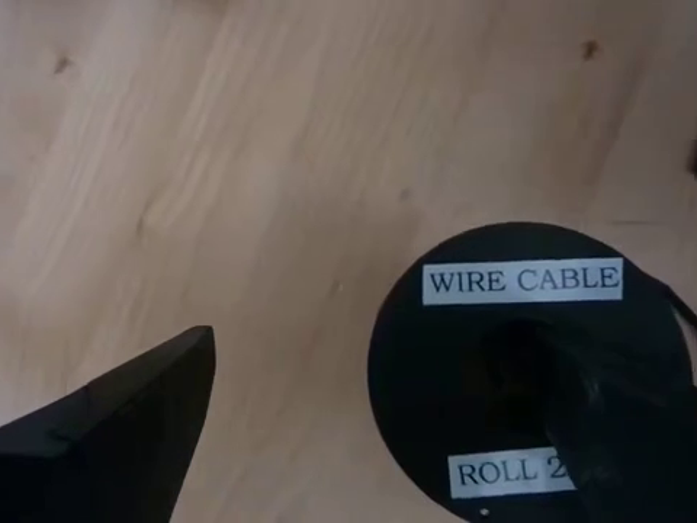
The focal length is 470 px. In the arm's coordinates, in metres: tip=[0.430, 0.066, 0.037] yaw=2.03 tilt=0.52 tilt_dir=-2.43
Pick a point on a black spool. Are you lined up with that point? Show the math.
Black spool: pixel (440, 362)
Where the gripper would land: (368, 347)
Gap right in the picture ~ 0.016 m
Gap up in the picture ~ -0.004 m
Picture right, in the arm's axes = (cos(yaw), sin(yaw)) = (cos(2.03), sin(2.03)) = (-0.443, 0.896)
Picture up, in the arm's axes = (-sin(yaw), cos(yaw)) = (-0.896, -0.443)
Move = gap right * picture right + gap up * picture up = 0.016 * (-0.443, 0.896) + (-0.004) * (-0.896, -0.443) = (-0.004, 0.016) m
Target = tip + move = (0.430, 0.066) + (-0.004, 0.016) = (0.426, 0.082) m
Distance to move = sqrt((-0.004)**2 + 0.016**2) = 0.016 m
Lined up (within 0.02 m)? 0.016 < 0.02, so yes
